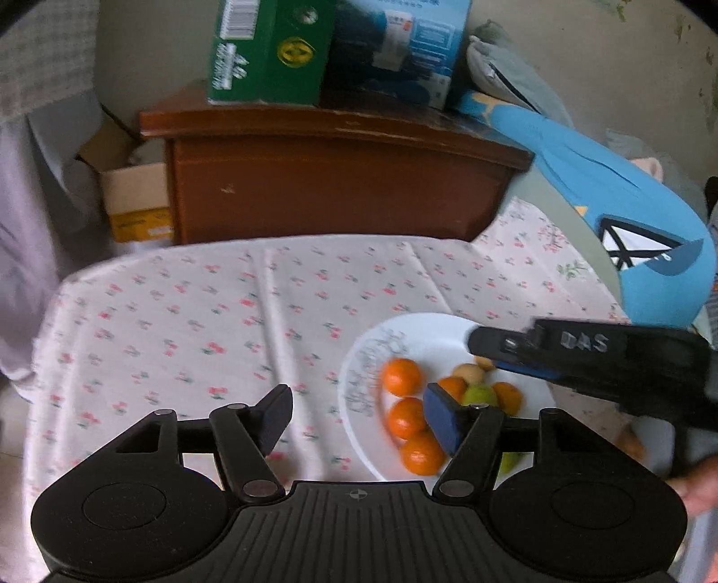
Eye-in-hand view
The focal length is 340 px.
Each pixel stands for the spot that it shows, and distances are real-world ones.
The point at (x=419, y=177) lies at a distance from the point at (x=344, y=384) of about 27.3cm.
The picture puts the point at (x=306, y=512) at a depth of 5.1cm.
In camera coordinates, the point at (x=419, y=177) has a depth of 38.8cm.
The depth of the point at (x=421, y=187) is 40.0cm.
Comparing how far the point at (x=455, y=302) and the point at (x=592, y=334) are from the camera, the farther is the point at (x=455, y=302).
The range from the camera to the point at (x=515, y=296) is 40.9cm.
